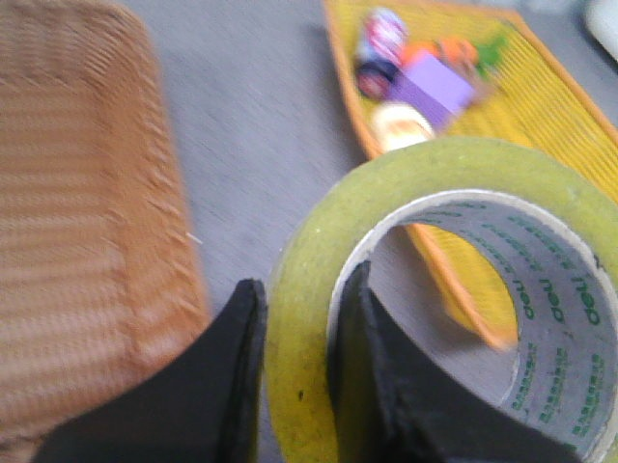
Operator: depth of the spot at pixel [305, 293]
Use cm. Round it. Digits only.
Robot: 11
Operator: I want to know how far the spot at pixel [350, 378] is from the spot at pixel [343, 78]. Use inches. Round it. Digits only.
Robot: 16
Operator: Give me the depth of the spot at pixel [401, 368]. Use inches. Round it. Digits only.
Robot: 3
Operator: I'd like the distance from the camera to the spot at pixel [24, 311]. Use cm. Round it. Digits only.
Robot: 30
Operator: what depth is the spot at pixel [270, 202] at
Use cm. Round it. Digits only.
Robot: 42
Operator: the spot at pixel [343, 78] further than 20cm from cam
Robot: yes
